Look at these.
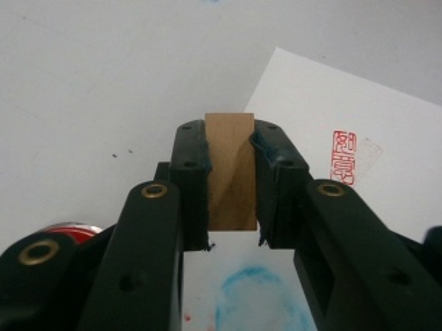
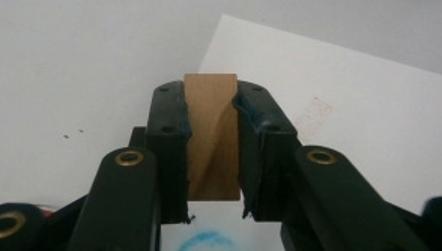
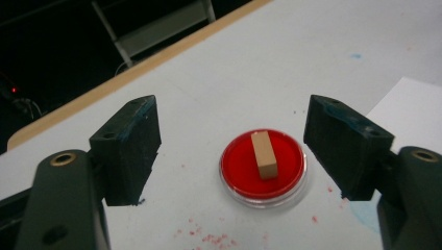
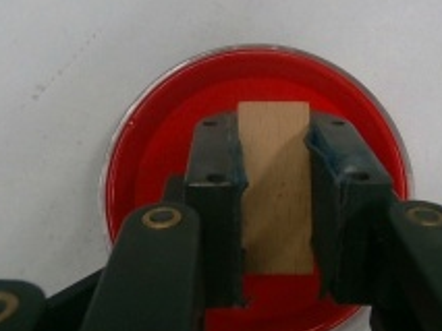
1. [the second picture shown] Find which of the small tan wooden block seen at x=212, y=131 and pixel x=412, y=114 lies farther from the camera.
pixel x=412, y=114
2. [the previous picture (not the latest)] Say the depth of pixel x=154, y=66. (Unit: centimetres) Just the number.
46.3
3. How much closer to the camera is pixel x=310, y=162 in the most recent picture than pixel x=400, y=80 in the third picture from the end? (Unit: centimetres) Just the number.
11.1
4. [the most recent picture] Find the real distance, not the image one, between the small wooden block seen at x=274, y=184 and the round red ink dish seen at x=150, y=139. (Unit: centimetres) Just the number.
4.0
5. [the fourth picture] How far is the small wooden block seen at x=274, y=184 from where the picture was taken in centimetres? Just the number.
9.2
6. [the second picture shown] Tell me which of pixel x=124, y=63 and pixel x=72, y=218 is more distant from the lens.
pixel x=124, y=63
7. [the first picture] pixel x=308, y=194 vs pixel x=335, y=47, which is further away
pixel x=335, y=47
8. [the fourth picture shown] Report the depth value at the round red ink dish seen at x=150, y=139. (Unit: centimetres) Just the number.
11.7
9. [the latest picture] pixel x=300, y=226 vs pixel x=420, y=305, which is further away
pixel x=300, y=226
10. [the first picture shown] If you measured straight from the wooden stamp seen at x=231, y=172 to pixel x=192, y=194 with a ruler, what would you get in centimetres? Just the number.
2.1
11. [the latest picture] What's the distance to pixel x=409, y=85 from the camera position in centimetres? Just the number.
12.8
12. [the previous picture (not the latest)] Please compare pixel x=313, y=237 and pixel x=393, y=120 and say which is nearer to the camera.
pixel x=313, y=237
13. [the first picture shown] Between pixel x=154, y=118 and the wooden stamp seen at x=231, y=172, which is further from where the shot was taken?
pixel x=154, y=118
